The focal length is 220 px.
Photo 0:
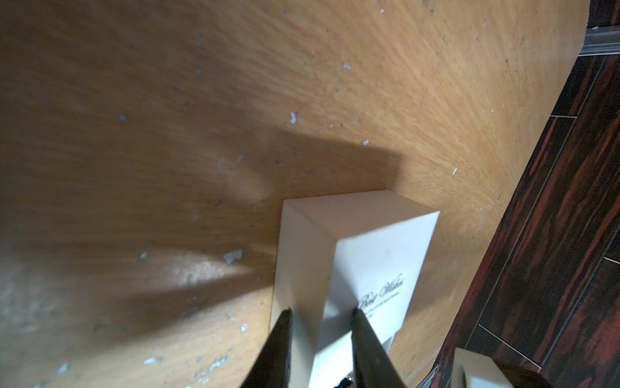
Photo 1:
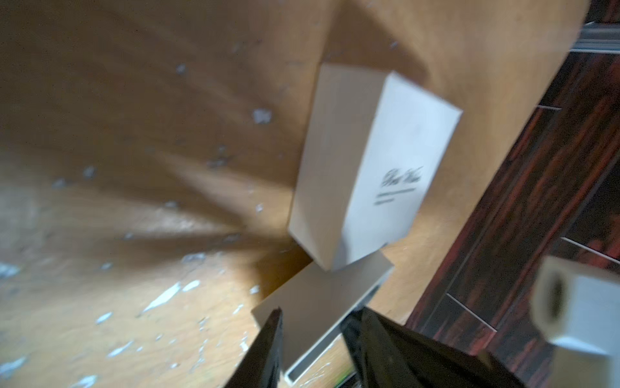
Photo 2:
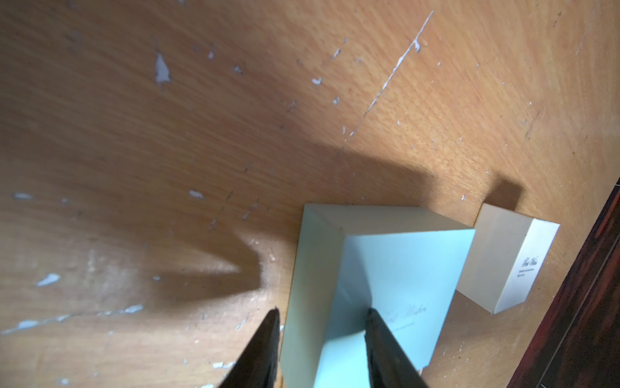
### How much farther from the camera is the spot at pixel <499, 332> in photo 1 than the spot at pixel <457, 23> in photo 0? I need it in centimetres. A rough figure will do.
34

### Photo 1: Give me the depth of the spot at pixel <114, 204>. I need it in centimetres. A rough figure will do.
7

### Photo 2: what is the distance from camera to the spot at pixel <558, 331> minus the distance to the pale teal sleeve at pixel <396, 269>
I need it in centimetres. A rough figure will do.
38

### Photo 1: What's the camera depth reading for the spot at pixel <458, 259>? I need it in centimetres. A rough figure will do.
53

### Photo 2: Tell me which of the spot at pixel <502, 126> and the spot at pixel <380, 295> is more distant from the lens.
spot at pixel <502, 126>

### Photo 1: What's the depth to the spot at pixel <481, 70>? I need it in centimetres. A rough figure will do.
20

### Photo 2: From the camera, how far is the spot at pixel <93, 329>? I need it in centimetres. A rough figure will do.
8

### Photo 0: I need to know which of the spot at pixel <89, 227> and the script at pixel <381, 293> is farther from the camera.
script at pixel <381, 293>

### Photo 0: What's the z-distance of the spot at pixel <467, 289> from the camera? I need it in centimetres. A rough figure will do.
47

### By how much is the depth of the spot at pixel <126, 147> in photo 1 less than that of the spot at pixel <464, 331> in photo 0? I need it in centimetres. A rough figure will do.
44

